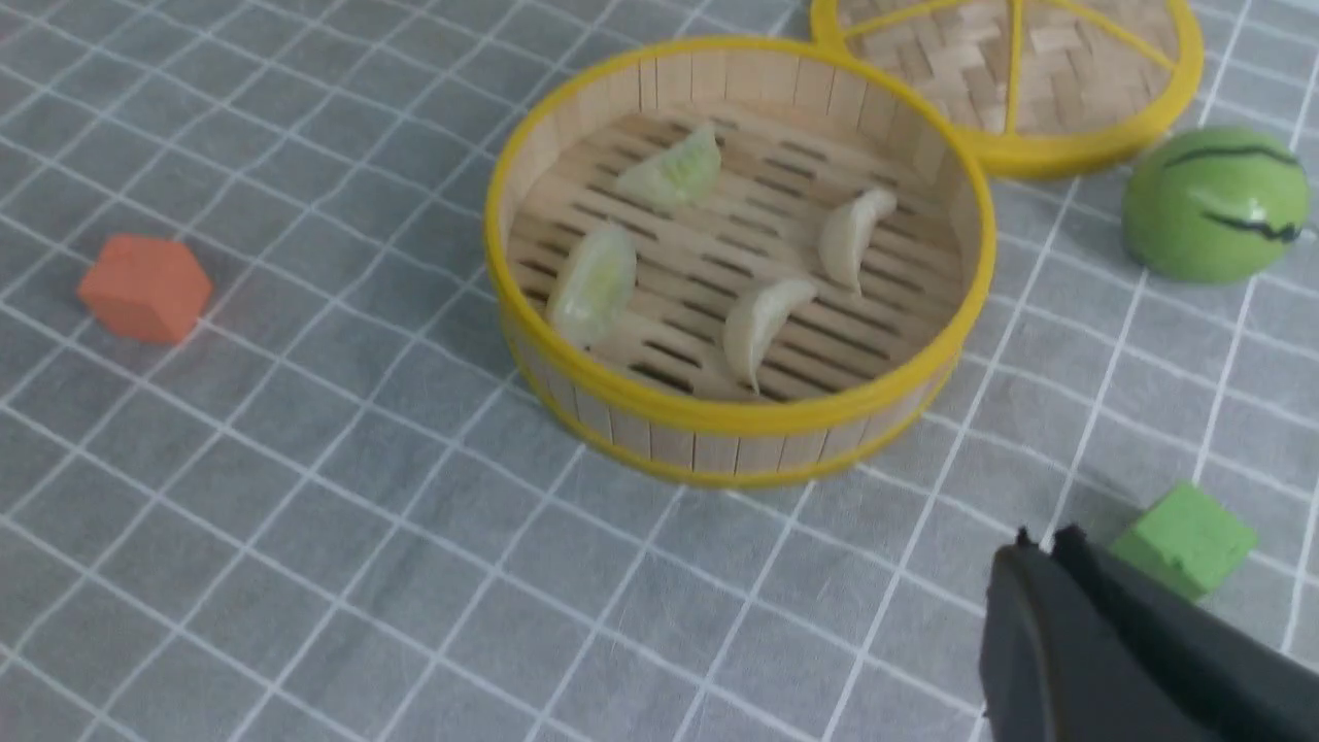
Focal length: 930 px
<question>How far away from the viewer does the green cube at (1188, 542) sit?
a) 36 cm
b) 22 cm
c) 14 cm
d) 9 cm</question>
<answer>a</answer>
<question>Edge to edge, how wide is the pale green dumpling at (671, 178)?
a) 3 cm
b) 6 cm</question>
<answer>a</answer>
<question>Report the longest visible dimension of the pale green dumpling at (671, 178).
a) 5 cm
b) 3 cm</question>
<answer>a</answer>
